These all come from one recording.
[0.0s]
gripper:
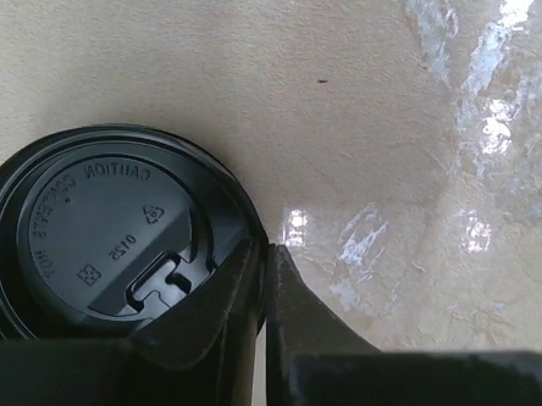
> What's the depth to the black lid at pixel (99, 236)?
In this image, the depth of the black lid at pixel (99, 236) is roughly 156mm.
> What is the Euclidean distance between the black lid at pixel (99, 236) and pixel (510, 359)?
The real-world distance between the black lid at pixel (99, 236) and pixel (510, 359) is approximately 143mm.
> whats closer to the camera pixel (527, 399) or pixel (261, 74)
Comparing pixel (527, 399) with pixel (261, 74), the nearer to the camera is pixel (527, 399).
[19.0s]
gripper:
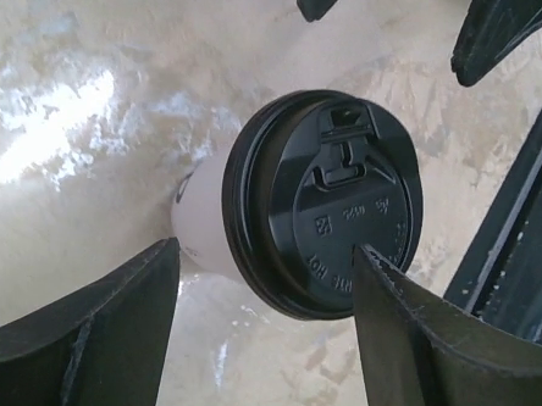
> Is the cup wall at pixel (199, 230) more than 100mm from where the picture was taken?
yes
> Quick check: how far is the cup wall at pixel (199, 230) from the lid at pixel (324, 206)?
Straight-line distance, the cup wall at pixel (199, 230) to the lid at pixel (324, 206): 71mm.
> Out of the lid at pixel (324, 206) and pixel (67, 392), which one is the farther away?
Of the lid at pixel (324, 206) and pixel (67, 392), the camera is farther from the lid at pixel (324, 206).
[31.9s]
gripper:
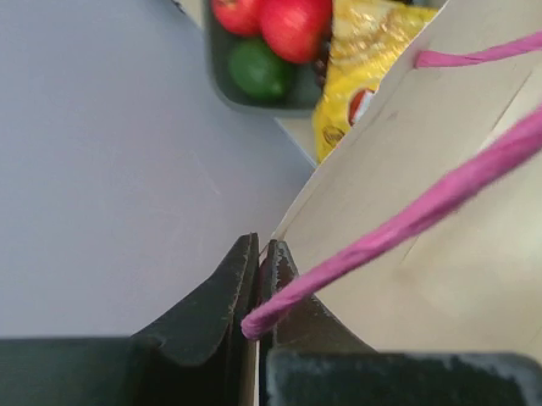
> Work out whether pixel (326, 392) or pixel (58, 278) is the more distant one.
Between pixel (326, 392) and pixel (58, 278), the greater distance from the camera belongs to pixel (58, 278).
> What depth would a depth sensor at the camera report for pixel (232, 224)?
In this image, the depth of pixel (232, 224) is roughly 461mm.
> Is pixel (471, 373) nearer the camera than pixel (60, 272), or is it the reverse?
In this photo, of pixel (471, 373) and pixel (60, 272), the one closer to the camera is pixel (471, 373).
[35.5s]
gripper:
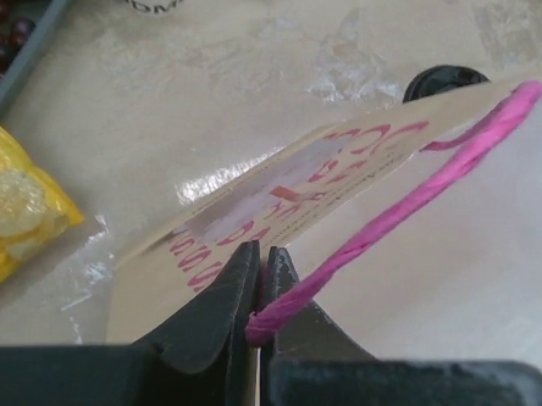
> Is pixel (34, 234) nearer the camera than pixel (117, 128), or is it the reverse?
Between pixel (34, 234) and pixel (117, 128), the one closer to the camera is pixel (34, 234).
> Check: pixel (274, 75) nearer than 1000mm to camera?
yes
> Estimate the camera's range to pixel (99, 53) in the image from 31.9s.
The camera is separated from pixel (99, 53) in the image from 31.9s by 526mm.
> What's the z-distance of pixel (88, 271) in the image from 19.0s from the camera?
The range from the camera to pixel (88, 271) in the image from 19.0s is 247mm.
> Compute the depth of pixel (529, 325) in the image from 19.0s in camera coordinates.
The estimated depth of pixel (529, 325) in the image from 19.0s from the camera is 404mm.
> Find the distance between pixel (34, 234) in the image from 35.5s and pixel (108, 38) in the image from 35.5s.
As the crow flies, pixel (34, 234) in the image from 35.5s to pixel (108, 38) in the image from 35.5s is 205mm.
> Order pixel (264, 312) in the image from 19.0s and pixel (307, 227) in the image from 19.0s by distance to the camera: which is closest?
Of pixel (307, 227) in the image from 19.0s and pixel (264, 312) in the image from 19.0s, the one nearer the lens is pixel (307, 227) in the image from 19.0s.
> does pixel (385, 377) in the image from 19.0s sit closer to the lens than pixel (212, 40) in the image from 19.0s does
yes
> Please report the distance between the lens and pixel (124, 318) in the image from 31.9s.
The picture puts pixel (124, 318) in the image from 31.9s at a depth of 339mm.
